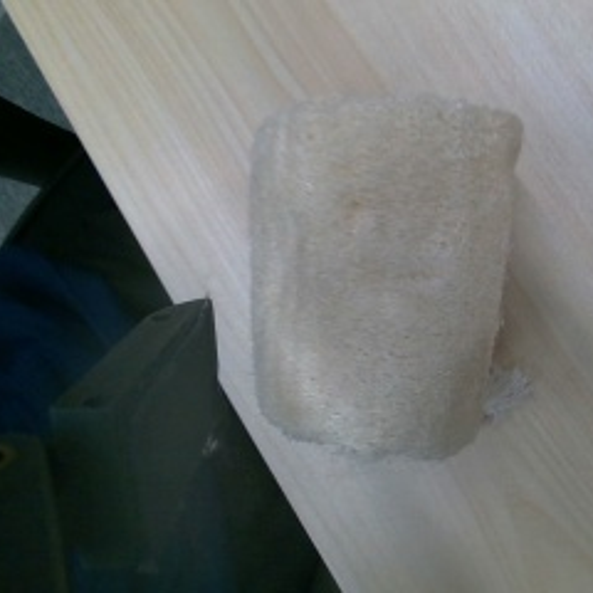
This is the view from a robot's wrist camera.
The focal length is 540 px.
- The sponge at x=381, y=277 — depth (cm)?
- The depth is 11.2 cm.
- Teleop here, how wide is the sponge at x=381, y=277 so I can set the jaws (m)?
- 0.059 m
